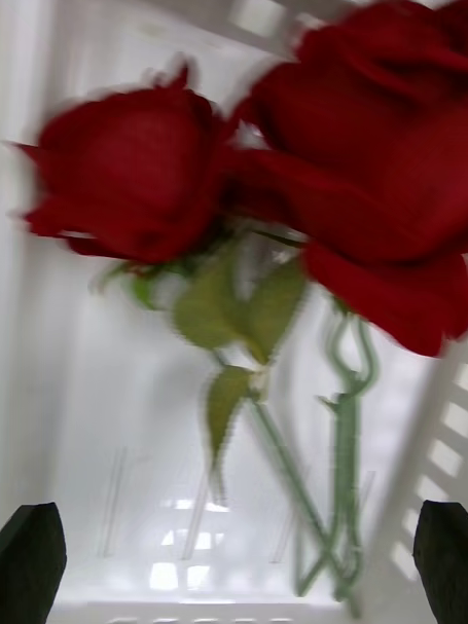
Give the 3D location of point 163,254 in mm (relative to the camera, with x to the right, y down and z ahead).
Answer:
(-25, -20, 141)

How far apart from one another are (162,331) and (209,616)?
0.188 m

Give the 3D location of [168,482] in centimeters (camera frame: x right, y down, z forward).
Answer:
(-3.8, 9.8, 23.0)

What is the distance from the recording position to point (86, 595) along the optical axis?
9.30 inches

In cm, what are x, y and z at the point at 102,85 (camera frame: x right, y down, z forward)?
(-5.8, -10.0, 17.7)

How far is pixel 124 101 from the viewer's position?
130 millimetres

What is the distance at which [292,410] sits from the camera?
0.772 ft

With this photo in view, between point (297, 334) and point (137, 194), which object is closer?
point (137, 194)

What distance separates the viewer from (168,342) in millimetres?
211

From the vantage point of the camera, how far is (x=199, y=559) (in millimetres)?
247

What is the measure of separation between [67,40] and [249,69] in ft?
0.258

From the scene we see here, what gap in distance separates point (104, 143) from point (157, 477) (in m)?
0.179

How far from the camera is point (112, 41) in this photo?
0.570 feet

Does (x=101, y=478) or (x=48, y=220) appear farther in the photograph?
(x=101, y=478)

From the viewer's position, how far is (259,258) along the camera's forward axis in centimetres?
20.7

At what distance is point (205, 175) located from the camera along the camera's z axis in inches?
5.33

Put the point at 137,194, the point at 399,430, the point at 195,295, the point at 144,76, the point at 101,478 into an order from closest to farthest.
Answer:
the point at 137,194, the point at 195,295, the point at 144,76, the point at 101,478, the point at 399,430

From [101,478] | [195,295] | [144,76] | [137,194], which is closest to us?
[137,194]

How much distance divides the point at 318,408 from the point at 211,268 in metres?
0.126

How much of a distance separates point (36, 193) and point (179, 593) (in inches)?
9.70

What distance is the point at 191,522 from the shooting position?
240 millimetres

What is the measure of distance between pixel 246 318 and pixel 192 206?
0.061m

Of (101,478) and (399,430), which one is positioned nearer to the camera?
(101,478)
